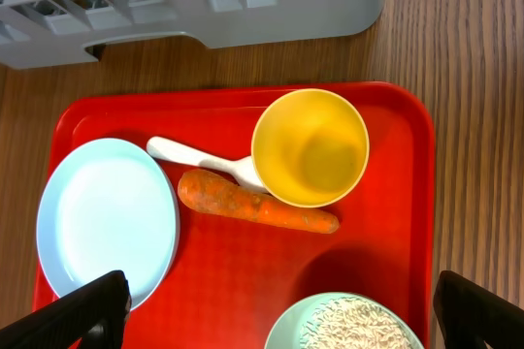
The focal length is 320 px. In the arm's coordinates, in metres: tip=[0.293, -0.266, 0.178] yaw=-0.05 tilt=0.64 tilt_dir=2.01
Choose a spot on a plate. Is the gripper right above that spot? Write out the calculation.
Plate: pixel (108, 209)
Going straight down, the gripper lands at: (355, 236)
Offset right in the image: about -0.263 m
Offset up in the image: about 0.020 m
Image right, in the arm's axes = (cos(yaw), sin(yaw)) = (cos(-0.05), sin(-0.05)) = (0.999, -0.050)
Image up, in the arm's axes = (-sin(yaw), cos(yaw)) = (0.050, 0.999)
Move = offset right * image right + offset up * image up = -0.263 * (0.999, -0.050) + 0.020 * (0.050, 0.999) = (-0.262, 0.033) m
New position = tip + move = (0.293, -0.266) + (-0.262, 0.033) = (0.031, -0.233) m
Length of the move = sqrt((-0.262)^2 + 0.033^2) = 0.264 m
Lined up (within 0.02 m)? 0.264 >= 0.02, so no
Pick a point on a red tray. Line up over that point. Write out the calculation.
Red tray: pixel (248, 267)
Going straight down, the gripper lands at: (355, 236)
Offset right in the image: about -0.098 m
Offset up in the image: about -0.032 m
Image right, in the arm's axes = (cos(yaw), sin(yaw)) = (cos(-0.05), sin(-0.05)) = (0.999, -0.050)
Image up, in the arm's axes = (-sin(yaw), cos(yaw)) = (0.050, 0.999)
Move = offset right * image right + offset up * image up = -0.098 * (0.999, -0.050) + (-0.032) * (0.050, 0.999) = (-0.100, -0.027) m
New position = tip + move = (0.293, -0.266) + (-0.100, -0.027) = (0.193, -0.293) m
Length of the move = sqrt((-0.100)^2 + (-0.027)^2) = 0.104 m
Lined up before the move (within 0.02 m)? 0.104 >= 0.02, so no
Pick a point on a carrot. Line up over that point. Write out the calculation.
Carrot: pixel (213, 197)
Going straight down, the gripper lands at: (355, 236)
Offset right in the image: about -0.114 m
Offset up in the image: about 0.032 m
Image right, in the arm's axes = (cos(yaw), sin(yaw)) = (cos(-0.05), sin(-0.05)) = (0.999, -0.050)
Image up, in the arm's axes = (-sin(yaw), cos(yaw)) = (0.050, 0.999)
Move = offset right * image right + offset up * image up = -0.114 * (0.999, -0.050) + 0.032 * (0.050, 0.999) = (-0.112, 0.038) m
New position = tip + move = (0.293, -0.266) + (-0.112, 0.038) = (0.181, -0.228) m
Length of the move = sqrt((-0.112)^2 + 0.038^2) = 0.118 m
Lined up before the move (within 0.02 m)? 0.118 >= 0.02, so no
